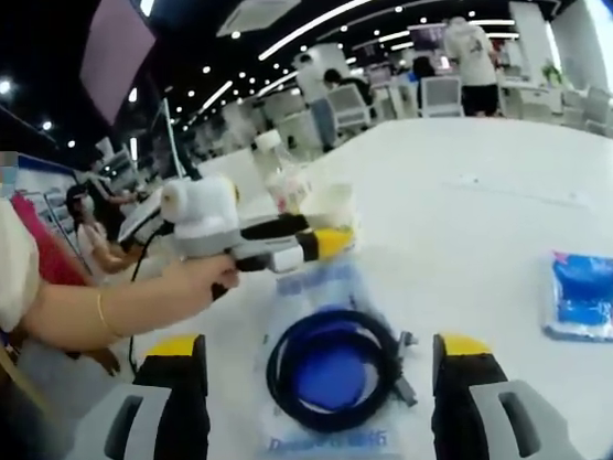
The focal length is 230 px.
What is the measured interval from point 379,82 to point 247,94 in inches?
135.13

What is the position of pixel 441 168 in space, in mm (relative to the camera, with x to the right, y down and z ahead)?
(272, -128, 408)

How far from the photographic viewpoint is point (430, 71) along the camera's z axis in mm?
1634

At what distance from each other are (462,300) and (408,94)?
529.6 centimetres

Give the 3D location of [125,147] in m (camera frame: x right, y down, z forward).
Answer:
(-3.460, -1.585, 3.252)

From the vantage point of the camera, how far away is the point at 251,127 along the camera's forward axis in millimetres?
5222

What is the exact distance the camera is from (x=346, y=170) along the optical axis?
57.4 centimetres

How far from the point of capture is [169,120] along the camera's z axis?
493 mm

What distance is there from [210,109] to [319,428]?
6.064 m

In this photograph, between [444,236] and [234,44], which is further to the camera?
[234,44]

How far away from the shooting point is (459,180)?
13.67 inches

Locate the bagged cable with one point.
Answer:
(331,373)

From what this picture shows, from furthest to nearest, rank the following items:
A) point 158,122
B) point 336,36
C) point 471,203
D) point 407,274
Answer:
point 336,36, point 158,122, point 471,203, point 407,274

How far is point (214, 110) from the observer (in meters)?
4.852

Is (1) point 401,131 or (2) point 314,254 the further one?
(1) point 401,131

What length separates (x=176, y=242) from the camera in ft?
0.646

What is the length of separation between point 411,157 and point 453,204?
0.802 feet

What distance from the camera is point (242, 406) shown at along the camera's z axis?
0.170 metres

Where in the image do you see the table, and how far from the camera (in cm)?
[490,218], 24.4 cm
